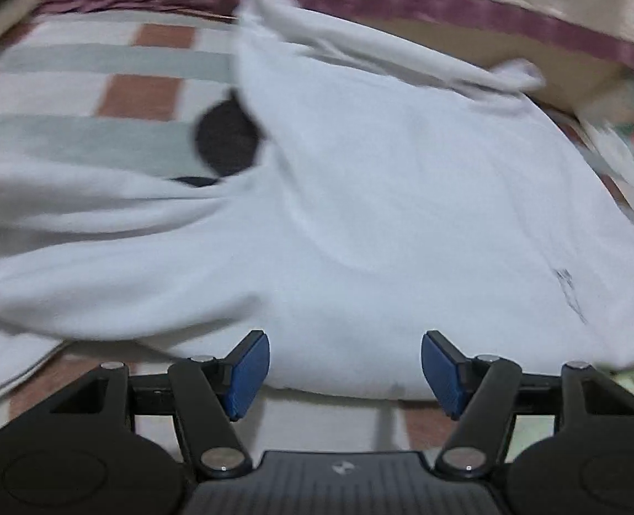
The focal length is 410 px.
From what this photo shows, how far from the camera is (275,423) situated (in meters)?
0.182

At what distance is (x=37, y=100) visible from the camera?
0.907 ft

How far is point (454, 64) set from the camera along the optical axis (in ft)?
1.481

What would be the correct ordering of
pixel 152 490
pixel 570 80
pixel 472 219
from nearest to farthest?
pixel 152 490 → pixel 472 219 → pixel 570 80

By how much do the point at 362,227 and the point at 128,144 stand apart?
18.2 centimetres

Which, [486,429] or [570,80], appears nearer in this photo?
[486,429]

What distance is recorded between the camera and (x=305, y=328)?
0.676ft

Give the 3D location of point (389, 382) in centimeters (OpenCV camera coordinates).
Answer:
(3.7, 6.5, 20.5)

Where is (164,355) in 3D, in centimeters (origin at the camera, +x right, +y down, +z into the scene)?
(-7.7, 4.9, 19.4)

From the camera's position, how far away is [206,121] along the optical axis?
1.032ft

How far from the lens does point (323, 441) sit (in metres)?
0.182

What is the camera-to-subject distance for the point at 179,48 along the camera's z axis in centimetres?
37.7

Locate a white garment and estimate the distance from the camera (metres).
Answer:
(392, 212), 0.296 metres

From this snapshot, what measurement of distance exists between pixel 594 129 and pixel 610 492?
776 mm

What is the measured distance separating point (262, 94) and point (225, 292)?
207 mm

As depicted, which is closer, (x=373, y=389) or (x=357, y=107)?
(x=373, y=389)

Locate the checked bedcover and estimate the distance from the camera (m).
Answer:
(77, 90), 0.297 m

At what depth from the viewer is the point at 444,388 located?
0.364 ft

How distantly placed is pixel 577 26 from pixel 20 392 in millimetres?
760
